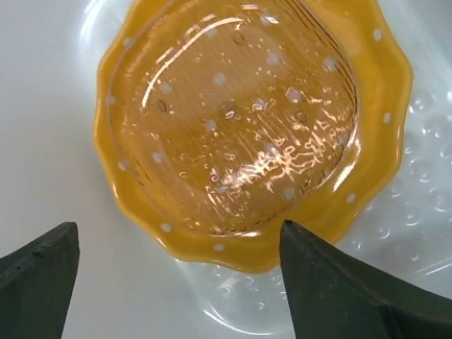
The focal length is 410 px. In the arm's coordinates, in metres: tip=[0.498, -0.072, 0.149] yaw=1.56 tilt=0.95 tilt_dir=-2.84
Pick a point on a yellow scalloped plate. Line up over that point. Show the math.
Yellow scalloped plate: at (341, 2)
Going straight down, the gripper lands at: (255, 211)
Gap right in the picture: about 0.052 m
Gap up in the picture: about 0.118 m
Picture right, in the arm's axes = (cos(yaw), sin(yaw)) = (cos(1.56), sin(1.56)) = (0.011, 1.000)
Picture up, in the arm's axes = (-sin(yaw), cos(yaw)) = (-1.000, 0.011)
Move = gap right * picture right + gap up * picture up = 0.052 * (0.011, 1.000) + 0.118 * (-1.000, 0.011) = (-0.117, 0.053) m
Target = tip + move = (0.498, -0.072) + (-0.117, 0.053) = (0.381, -0.019) m
Length of the move = sqrt((-0.117)^2 + 0.053^2) = 0.128 m
Lined up before moving (within 0.02 m)? 0.128 >= 0.02, so no
